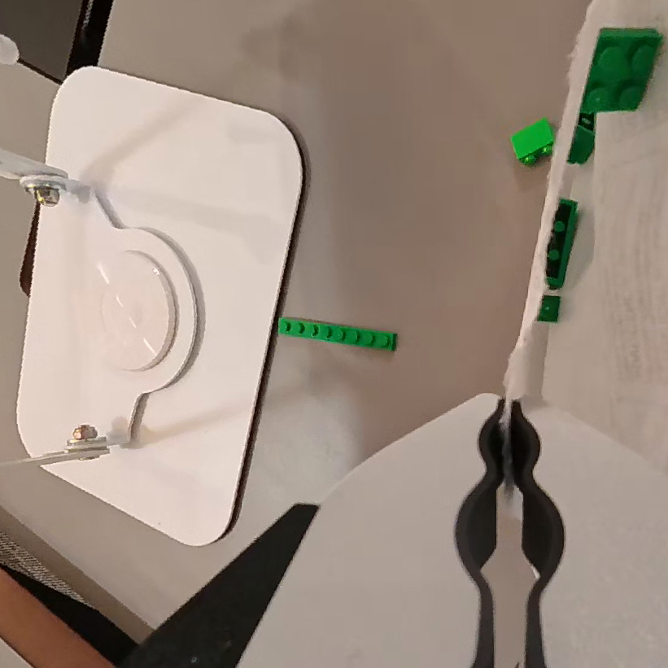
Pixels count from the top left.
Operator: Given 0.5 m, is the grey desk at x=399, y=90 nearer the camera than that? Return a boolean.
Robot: true
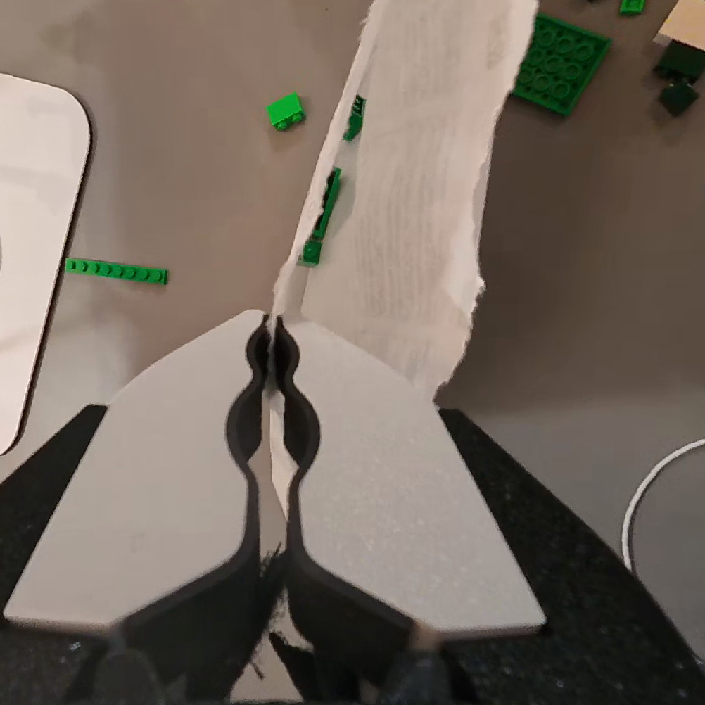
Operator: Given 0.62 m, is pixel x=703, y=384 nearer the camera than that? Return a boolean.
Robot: true
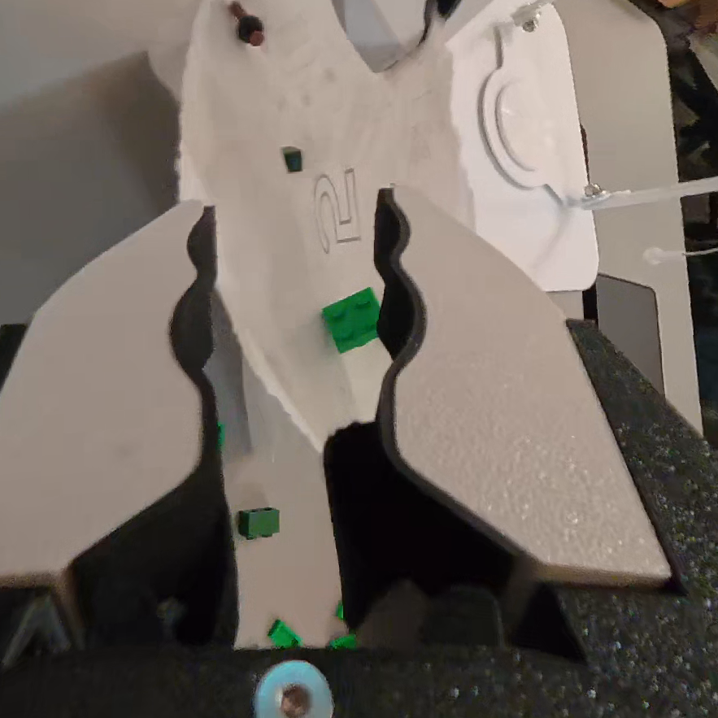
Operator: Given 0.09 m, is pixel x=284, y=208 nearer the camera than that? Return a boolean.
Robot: false
